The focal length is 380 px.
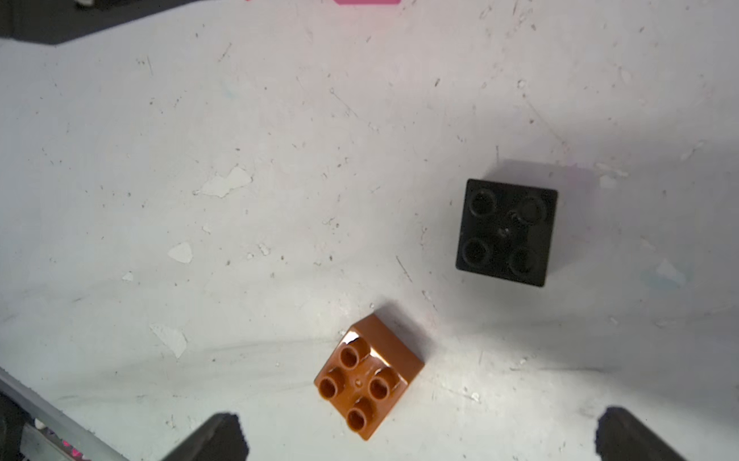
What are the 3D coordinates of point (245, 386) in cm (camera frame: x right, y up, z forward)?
(-6.2, -7.5, 21.0)

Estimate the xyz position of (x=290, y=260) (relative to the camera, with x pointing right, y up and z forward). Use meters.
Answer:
(-0.037, -0.013, 0.195)

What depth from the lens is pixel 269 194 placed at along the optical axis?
0.199 m

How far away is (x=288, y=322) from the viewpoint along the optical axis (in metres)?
0.197

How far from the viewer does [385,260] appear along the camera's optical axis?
0.563 feet

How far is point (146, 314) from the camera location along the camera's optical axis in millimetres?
242

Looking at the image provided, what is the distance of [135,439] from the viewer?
250 mm

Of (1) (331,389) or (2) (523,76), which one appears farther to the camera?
(1) (331,389)

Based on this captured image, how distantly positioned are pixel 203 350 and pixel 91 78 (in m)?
0.173

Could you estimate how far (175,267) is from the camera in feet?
0.754

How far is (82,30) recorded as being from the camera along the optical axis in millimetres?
115

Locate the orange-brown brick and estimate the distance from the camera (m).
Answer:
(368,377), 0.157 m

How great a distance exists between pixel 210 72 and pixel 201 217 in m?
0.072

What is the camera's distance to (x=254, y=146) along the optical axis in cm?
20.2

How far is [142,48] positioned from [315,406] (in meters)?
0.211

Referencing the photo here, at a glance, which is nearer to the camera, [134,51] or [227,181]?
[227,181]

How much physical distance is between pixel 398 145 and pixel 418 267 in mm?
51

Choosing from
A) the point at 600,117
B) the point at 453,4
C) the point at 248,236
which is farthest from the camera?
the point at 248,236
